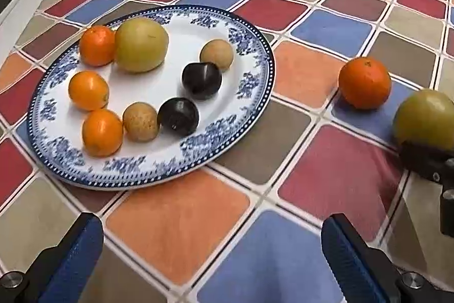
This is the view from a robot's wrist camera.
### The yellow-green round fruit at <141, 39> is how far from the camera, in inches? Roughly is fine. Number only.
9

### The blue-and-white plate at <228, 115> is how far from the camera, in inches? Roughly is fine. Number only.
8

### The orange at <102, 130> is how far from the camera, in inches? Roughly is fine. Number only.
8

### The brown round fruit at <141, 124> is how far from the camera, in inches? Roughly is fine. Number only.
8

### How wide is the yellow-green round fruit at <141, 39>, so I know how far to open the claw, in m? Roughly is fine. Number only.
0.04

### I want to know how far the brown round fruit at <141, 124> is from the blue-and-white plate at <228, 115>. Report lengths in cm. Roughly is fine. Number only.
6

